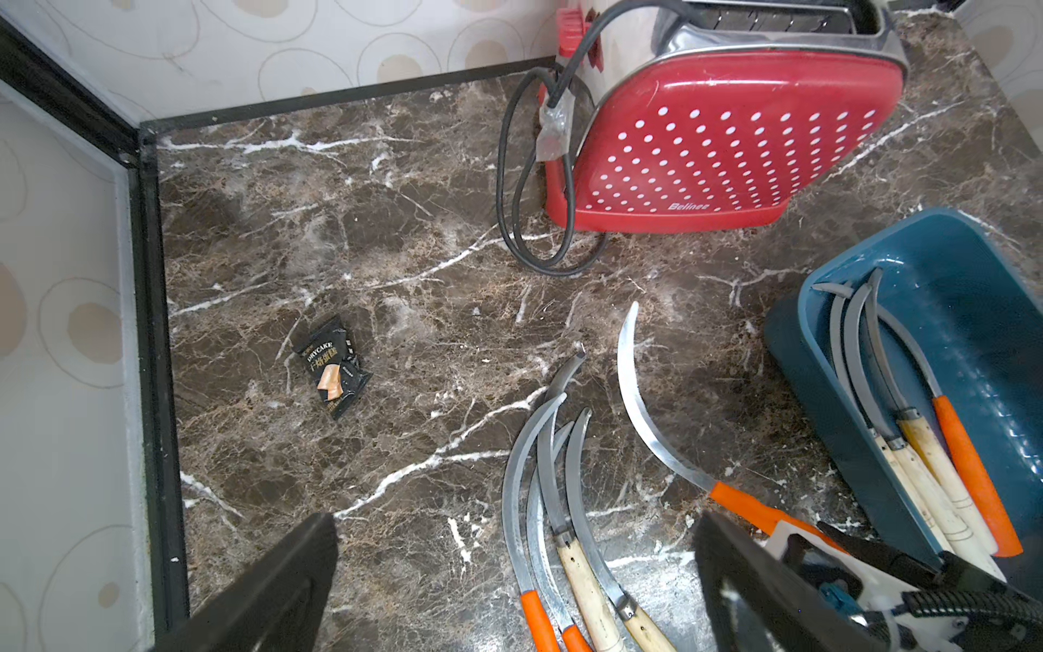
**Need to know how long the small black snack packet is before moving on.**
I'd put the small black snack packet at 2.9 inches.

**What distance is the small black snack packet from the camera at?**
Estimated at 13.4 inches.

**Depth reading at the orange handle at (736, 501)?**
It's roughly 12.1 inches from the lens.

